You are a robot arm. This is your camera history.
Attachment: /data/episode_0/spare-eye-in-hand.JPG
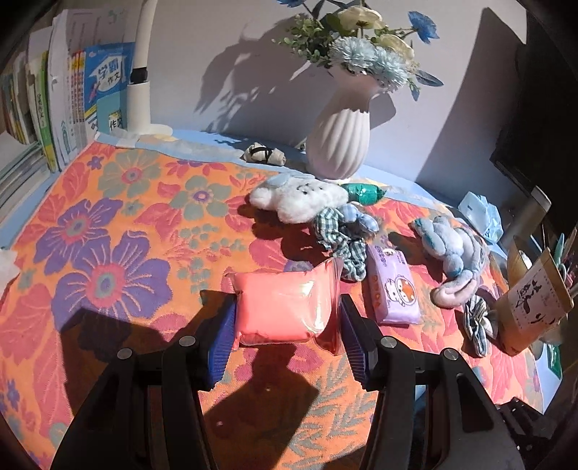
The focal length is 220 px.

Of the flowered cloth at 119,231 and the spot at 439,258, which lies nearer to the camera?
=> The flowered cloth at 119,231
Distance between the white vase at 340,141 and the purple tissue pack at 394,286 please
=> 0.196 m
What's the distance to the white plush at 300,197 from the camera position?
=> 0.182 m
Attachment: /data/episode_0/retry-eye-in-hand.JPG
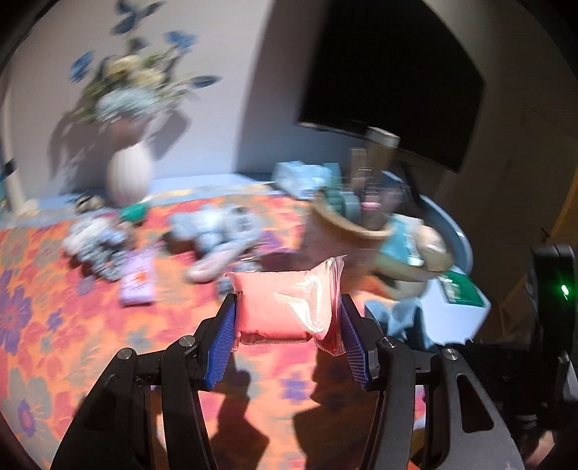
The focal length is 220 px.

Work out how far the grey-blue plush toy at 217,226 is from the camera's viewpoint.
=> 0.282 m
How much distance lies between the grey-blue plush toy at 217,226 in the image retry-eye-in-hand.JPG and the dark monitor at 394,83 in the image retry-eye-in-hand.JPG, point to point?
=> 0.561 m
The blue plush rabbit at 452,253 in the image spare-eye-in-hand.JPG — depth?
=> 0.205 m
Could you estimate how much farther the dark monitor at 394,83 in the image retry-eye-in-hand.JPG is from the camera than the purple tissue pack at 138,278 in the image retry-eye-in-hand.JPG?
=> 0.214 m
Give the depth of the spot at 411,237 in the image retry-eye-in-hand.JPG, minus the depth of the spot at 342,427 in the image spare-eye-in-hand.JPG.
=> 0.278 m
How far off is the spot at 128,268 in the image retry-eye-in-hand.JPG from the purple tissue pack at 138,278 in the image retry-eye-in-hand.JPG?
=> 0.022 m
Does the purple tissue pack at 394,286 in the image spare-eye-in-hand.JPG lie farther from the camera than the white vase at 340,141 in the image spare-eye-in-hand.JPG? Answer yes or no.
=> No
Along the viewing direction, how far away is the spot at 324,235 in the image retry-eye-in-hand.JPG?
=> 0.208 m
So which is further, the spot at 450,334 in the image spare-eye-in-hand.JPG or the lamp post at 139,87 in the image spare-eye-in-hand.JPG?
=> The lamp post at 139,87 in the image spare-eye-in-hand.JPG
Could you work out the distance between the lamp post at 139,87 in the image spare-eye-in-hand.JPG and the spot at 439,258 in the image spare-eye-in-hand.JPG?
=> 0.529 m
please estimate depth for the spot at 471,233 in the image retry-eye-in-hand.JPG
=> 1.871 m
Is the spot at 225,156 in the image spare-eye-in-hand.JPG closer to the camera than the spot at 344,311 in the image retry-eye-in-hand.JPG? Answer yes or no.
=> No
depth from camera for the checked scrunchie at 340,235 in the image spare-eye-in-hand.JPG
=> 0.174 m
